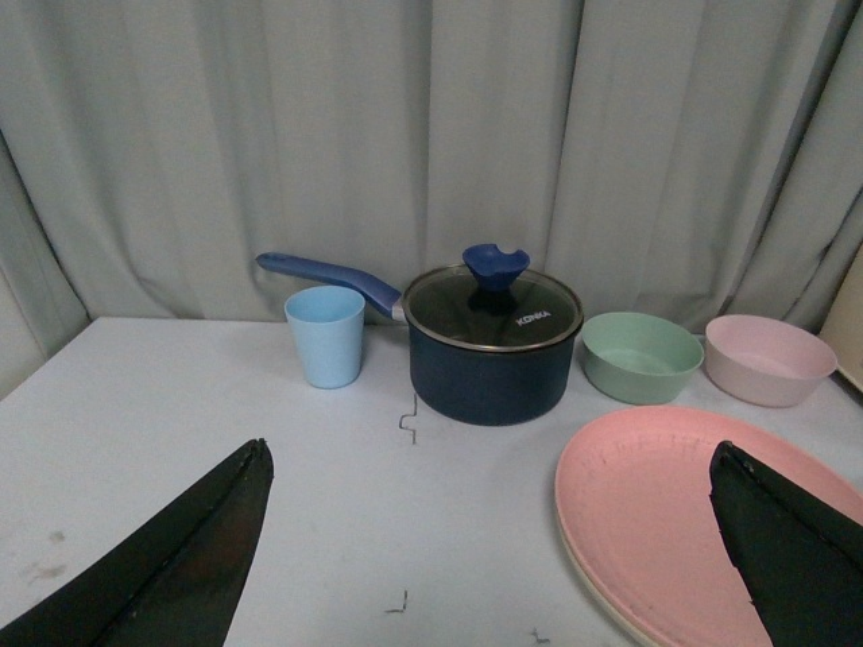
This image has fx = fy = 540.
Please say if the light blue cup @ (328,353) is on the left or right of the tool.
left
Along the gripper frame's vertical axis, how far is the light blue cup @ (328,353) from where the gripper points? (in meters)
down by 0.207 m
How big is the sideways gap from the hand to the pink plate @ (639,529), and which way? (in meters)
right by 0.144 m
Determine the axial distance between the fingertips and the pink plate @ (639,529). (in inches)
7.4 in
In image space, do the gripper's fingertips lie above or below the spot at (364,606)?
above
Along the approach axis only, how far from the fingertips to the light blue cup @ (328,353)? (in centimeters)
35.8 cm
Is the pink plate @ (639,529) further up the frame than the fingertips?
no
